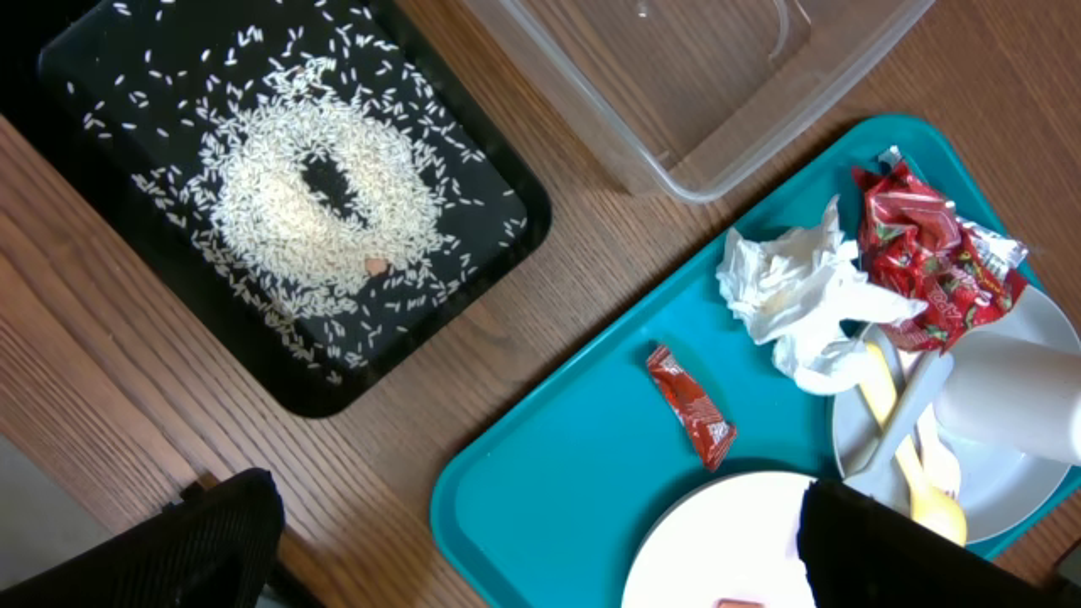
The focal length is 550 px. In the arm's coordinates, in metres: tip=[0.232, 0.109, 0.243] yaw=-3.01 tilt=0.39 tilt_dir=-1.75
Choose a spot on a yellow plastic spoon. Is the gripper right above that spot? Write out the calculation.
Yellow plastic spoon: pixel (936, 509)
Going straight down, the gripper lands at: (490, 324)
Offset right in the image ~ 0.293 m
Offset up in the image ~ -0.121 m
Image right, in the arm's axes = (cos(yaw), sin(yaw)) = (cos(-3.01), sin(-3.01)) = (-0.991, -0.131)
Image up, in the arm's axes = (-sin(yaw), cos(yaw)) = (0.131, -0.991)
Move = offset right * image right + offset up * image up = 0.293 * (-0.991, -0.131) + (-0.121) * (0.131, -0.991) = (-0.306, 0.082) m
Goal = tip + move = (0.232, 0.109) + (-0.306, 0.082) = (-0.074, 0.191) m
Distance to move = sqrt((-0.306)**2 + 0.082**2) = 0.317 m
Lined up (within 0.02 m)? 0.317 >= 0.02, so no
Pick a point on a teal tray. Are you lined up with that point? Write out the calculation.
Teal tray: pixel (558, 490)
Going straight down, the gripper lands at: (490, 324)
Offset right in the image ~ 0.043 m
Offset up in the image ~ -0.109 m
Image right, in the arm's axes = (cos(yaw), sin(yaw)) = (cos(-3.01), sin(-3.01)) = (-0.991, -0.131)
Image up, in the arm's axes = (-sin(yaw), cos(yaw)) = (0.131, -0.991)
Move = offset right * image right + offset up * image up = 0.043 * (-0.991, -0.131) + (-0.109) * (0.131, -0.991) = (-0.057, 0.102) m
Goal = tip + move = (0.232, 0.109) + (-0.057, 0.102) = (0.175, 0.211) m
Distance to move = sqrt((-0.057)**2 + 0.102**2) = 0.117 m
Lined up (within 0.02 m)? 0.117 >= 0.02, so no
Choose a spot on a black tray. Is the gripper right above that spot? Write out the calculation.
Black tray: pixel (95, 161)
Going straight down, the gripper lands at: (490, 324)
Offset right in the image ~ -0.224 m
Offset up in the image ~ 0.094 m
Image right, in the arm's axes = (cos(yaw), sin(yaw)) = (cos(-3.01), sin(-3.01)) = (-0.991, -0.131)
Image up, in the arm's axes = (-sin(yaw), cos(yaw)) = (0.131, -0.991)
Move = offset right * image right + offset up * image up = -0.224 * (-0.991, -0.131) + 0.094 * (0.131, -0.991) = (0.234, -0.064) m
Goal = tip + move = (0.232, 0.109) + (0.234, -0.064) = (0.466, 0.045) m
Distance to move = sqrt(0.234**2 + (-0.064)**2) = 0.243 m
Lined up (within 0.02 m)? 0.243 >= 0.02, so no
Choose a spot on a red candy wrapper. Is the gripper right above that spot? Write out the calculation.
Red candy wrapper: pixel (711, 431)
Going straight down, the gripper lands at: (490, 324)
Offset right in the image ~ 0.139 m
Offset up in the image ~ -0.067 m
Image right, in the arm's axes = (cos(yaw), sin(yaw)) = (cos(-3.01), sin(-3.01)) = (-0.991, -0.131)
Image up, in the arm's axes = (-sin(yaw), cos(yaw)) = (0.131, -0.991)
Move = offset right * image right + offset up * image up = 0.139 * (-0.991, -0.131) + (-0.067) * (0.131, -0.991) = (-0.147, 0.048) m
Goal = tip + move = (0.232, 0.109) + (-0.147, 0.048) = (0.085, 0.157) m
Distance to move = sqrt((-0.147)**2 + 0.048**2) = 0.155 m
Lined up (within 0.02 m)? 0.155 >= 0.02, so no
